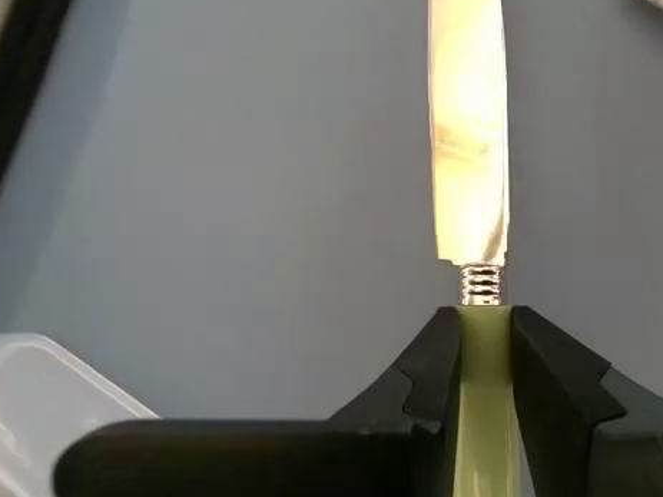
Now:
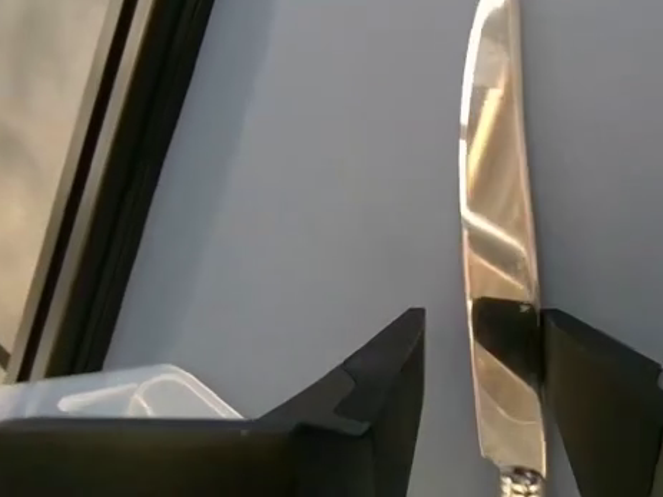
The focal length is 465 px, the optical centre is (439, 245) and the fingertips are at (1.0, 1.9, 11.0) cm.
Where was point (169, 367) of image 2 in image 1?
[32, 335]
